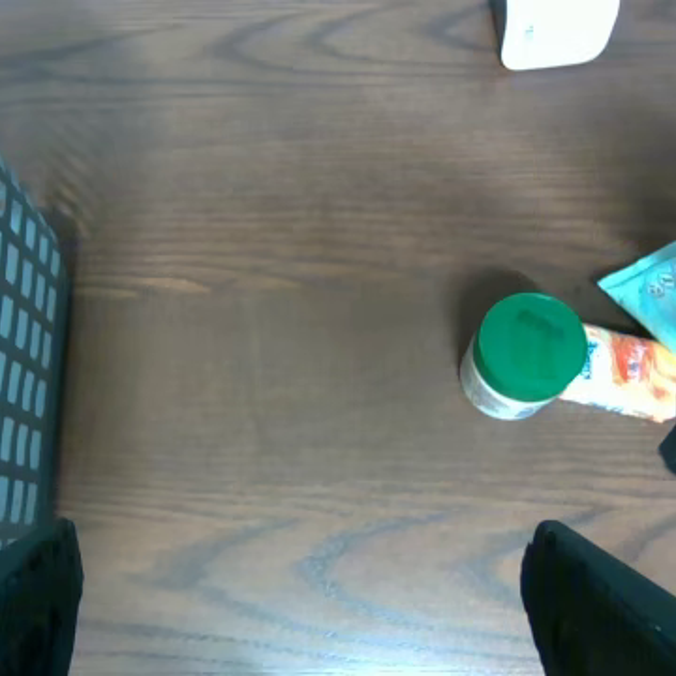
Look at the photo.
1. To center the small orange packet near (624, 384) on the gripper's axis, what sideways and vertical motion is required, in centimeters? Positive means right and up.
[+23.3, -14.7]
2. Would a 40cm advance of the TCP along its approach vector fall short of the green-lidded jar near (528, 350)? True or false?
False.
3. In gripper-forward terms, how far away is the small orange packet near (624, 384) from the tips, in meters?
0.304
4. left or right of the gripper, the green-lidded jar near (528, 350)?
right
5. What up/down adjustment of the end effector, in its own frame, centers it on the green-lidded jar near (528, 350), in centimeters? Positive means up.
-9.6
